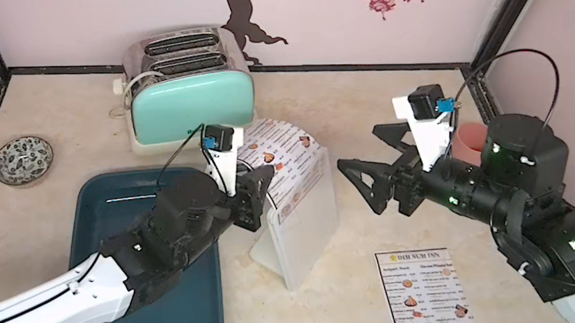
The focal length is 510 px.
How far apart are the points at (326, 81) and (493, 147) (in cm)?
74.0
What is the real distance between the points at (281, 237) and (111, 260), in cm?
31.1
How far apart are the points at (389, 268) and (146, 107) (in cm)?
53.7
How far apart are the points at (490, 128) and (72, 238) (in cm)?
67.6
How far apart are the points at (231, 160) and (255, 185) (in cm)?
5.3
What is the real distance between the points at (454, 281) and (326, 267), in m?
0.23
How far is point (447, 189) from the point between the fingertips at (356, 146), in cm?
13.2
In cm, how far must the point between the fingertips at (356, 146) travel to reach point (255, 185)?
14.4
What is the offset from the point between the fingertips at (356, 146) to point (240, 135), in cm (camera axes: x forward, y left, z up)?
1.0, 15.1, 1.4
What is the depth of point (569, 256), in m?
0.46
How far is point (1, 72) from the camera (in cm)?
123.5
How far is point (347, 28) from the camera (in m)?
1.20
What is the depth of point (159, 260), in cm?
59.3
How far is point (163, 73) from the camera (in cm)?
99.1
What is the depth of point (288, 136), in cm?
81.2
